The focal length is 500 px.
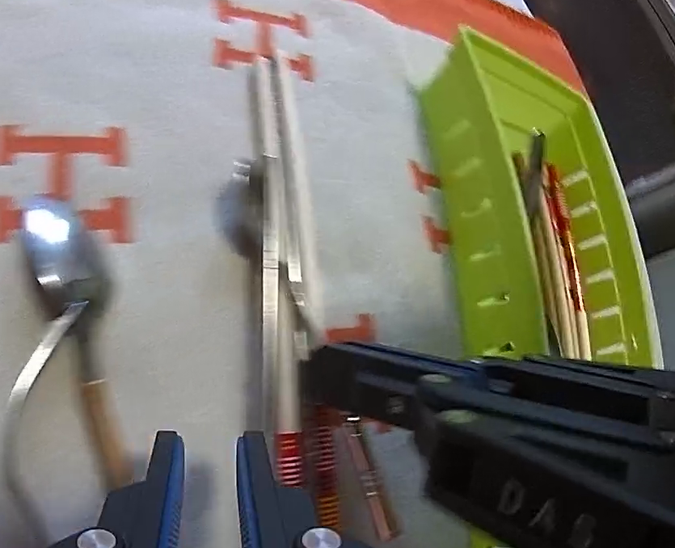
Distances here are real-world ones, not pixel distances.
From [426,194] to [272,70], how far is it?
8.6 cm

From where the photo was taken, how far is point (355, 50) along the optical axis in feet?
0.757

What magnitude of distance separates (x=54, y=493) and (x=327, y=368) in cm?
8.9

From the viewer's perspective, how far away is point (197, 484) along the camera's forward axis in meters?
0.136

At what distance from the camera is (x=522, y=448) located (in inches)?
3.34

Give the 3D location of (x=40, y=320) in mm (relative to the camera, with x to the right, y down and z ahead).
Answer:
(-86, 13, 126)

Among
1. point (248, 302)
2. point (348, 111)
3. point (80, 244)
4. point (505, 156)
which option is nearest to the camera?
point (80, 244)

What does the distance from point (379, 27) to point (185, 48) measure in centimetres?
11.6

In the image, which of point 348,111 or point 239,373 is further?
point 348,111

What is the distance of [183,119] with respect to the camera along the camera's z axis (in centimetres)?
17.0

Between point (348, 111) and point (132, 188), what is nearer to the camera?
point (132, 188)

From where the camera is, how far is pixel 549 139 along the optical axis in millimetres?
288

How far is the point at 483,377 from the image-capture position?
141mm

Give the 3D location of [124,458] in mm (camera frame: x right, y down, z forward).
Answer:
(-60, 54, 127)

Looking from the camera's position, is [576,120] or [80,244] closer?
[80,244]

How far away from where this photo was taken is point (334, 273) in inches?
7.22

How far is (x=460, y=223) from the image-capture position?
218 mm

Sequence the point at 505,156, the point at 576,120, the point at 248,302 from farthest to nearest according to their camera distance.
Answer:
1. the point at 576,120
2. the point at 505,156
3. the point at 248,302

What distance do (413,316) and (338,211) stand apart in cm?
5.1

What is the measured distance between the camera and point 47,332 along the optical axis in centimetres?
12.6

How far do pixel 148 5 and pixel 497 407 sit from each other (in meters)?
0.196

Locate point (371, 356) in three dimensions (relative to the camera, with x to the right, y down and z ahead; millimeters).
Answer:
(10, 23, 141)

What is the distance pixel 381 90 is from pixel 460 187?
6.0 centimetres
